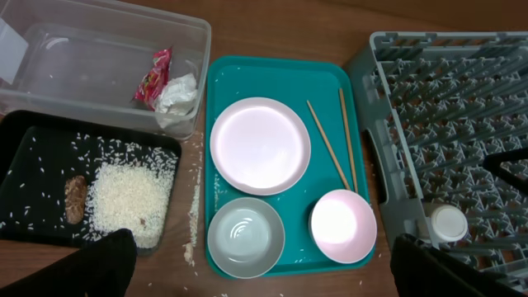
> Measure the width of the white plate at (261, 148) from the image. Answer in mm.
186 mm
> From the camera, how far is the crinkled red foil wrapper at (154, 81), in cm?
45.9 cm
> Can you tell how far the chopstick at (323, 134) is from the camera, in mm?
538 mm
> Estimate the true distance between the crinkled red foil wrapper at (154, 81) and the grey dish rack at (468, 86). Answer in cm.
64.6 cm
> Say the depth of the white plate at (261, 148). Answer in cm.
50.6 cm
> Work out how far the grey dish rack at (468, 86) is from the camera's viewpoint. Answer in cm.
58.0 cm
